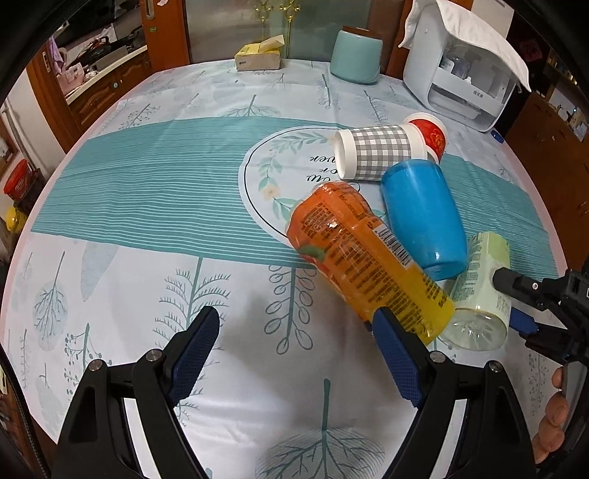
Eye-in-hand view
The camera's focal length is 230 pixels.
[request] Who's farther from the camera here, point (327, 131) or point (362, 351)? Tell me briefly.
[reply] Between point (327, 131) and point (362, 351), the greater distance from the camera belongs to point (327, 131).
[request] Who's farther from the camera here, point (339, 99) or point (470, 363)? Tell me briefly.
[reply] Between point (339, 99) and point (470, 363), the greater distance from the camera belongs to point (339, 99).
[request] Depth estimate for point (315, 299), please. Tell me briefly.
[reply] The camera is separated from point (315, 299) by 17.5 cm.
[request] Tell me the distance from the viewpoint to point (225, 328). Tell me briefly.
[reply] Point (225, 328) is at a depth of 16.0 cm.
